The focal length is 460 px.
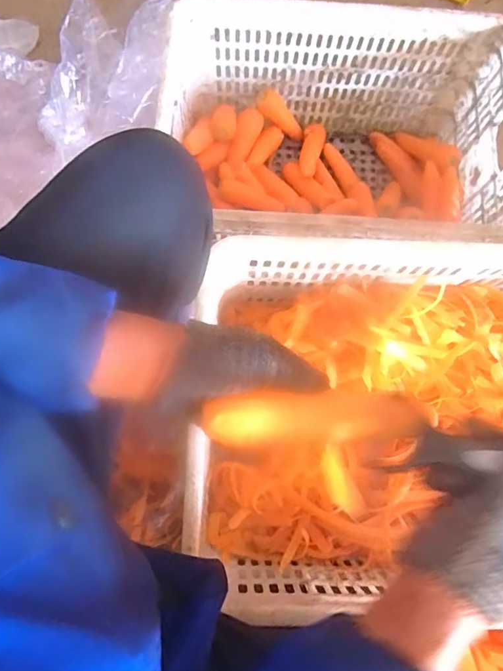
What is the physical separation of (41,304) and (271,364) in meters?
0.16

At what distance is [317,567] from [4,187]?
697 mm

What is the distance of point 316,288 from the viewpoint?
0.69 meters

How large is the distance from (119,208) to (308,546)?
1.591ft

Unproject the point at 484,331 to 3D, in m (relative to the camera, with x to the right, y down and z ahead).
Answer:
(0.327, -0.006, 0.645)

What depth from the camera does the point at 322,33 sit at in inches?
27.99

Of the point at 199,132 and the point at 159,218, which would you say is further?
the point at 199,132

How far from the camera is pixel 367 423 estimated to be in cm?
33.9

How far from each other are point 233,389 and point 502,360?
0.49 m

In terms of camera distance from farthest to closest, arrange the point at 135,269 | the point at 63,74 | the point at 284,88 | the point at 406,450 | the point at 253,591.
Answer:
the point at 284,88
the point at 63,74
the point at 406,450
the point at 253,591
the point at 135,269

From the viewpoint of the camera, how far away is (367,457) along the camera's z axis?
629 millimetres

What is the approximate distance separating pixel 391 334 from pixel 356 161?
46.6 centimetres

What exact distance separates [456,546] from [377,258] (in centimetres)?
37.2

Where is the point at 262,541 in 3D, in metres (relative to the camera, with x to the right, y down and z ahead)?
(0.015, 0.279, 0.624)

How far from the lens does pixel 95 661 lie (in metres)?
0.23

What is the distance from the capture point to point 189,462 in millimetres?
498

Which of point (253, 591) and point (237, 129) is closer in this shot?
point (253, 591)

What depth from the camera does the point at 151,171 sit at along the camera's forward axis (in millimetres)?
421

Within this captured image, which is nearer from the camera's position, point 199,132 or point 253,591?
point 253,591

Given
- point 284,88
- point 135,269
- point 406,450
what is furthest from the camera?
point 284,88

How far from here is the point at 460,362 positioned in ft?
2.10

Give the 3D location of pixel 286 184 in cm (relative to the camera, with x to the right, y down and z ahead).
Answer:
(6.4, -28.0, 85.0)

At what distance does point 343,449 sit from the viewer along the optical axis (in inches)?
24.94
